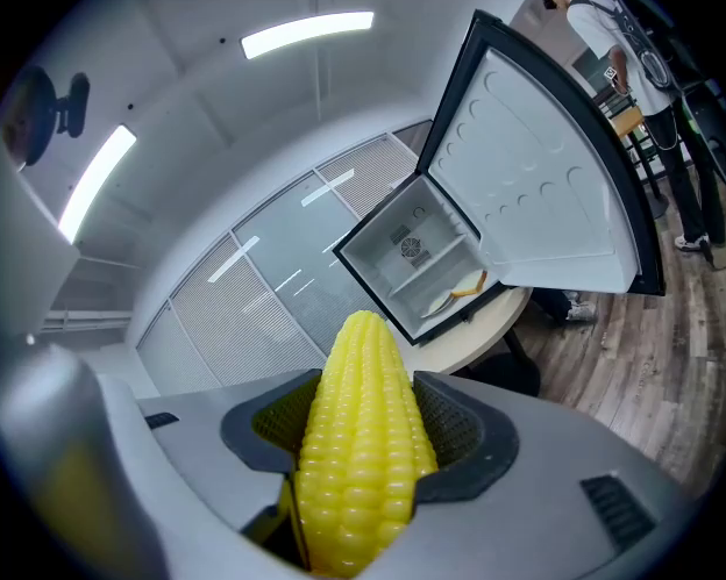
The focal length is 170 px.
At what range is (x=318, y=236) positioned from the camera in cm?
162.0

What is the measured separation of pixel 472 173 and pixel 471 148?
0.059 m

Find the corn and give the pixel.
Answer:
(363, 449)

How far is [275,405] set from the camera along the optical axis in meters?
0.064

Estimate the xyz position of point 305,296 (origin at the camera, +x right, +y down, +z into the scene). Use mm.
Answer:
(-526, 65, 1562)

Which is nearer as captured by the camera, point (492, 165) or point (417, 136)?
point (492, 165)

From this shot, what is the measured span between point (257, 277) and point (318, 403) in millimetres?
1763

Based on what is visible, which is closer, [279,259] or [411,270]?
[411,270]

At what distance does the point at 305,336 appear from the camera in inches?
60.06

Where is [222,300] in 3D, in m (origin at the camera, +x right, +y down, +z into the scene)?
(-1.410, 0.112, 1.502)

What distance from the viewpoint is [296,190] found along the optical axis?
164.5cm

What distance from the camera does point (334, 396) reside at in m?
0.091

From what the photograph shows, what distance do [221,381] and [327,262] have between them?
1.677 metres

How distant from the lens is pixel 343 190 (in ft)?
5.498

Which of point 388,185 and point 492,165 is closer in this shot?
point 492,165

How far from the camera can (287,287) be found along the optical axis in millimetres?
1559

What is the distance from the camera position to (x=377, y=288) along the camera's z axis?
62.3 centimetres

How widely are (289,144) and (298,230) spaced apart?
4.073ft
